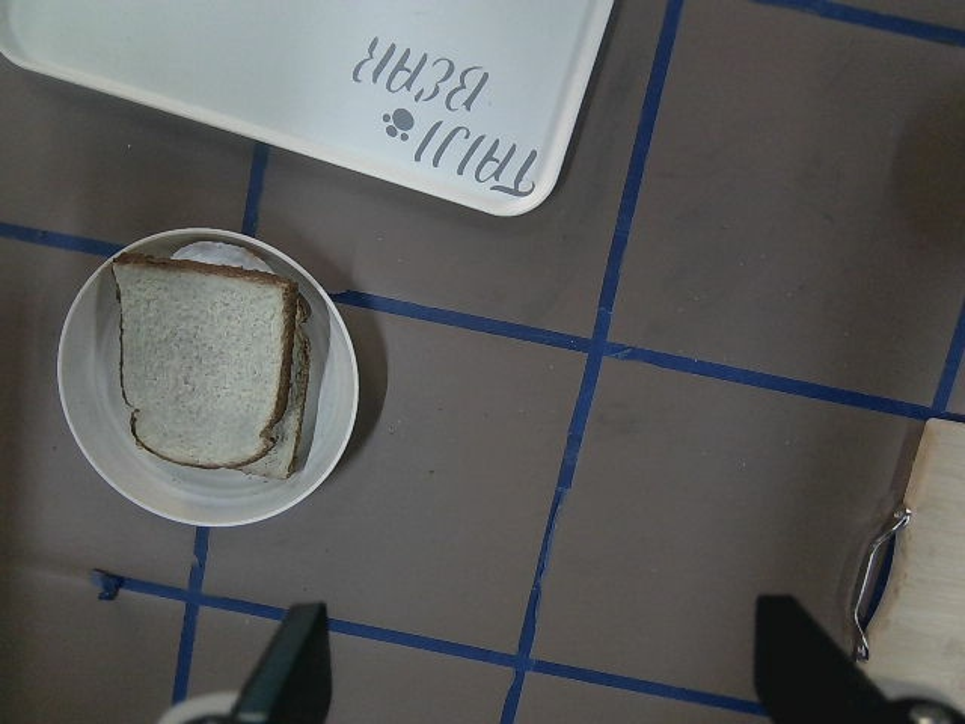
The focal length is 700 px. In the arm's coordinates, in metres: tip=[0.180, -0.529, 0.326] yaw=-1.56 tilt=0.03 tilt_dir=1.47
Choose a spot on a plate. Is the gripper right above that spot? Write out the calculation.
Plate: at (91, 439)
Where the gripper would land: (518, 403)
Offset right in the image ~ -0.290 m
Offset up in the image ~ -0.019 m
Image right, in the arm's axes = (cos(yaw), sin(yaw)) = (cos(-1.56), sin(-1.56)) = (0.011, -1.000)
Image up, in the arm's axes = (-sin(yaw), cos(yaw)) = (1.000, 0.011)
Move = offset right * image right + offset up * image up = -0.290 * (0.011, -1.000) + (-0.019) * (1.000, 0.011) = (-0.022, 0.290) m
Target = tip + move = (0.180, -0.529) + (-0.022, 0.290) = (0.158, -0.239) m
Distance to move = sqrt((-0.022)**2 + 0.290**2) = 0.291 m
Lined up (within 0.02 m)? 0.291 >= 0.02, so no
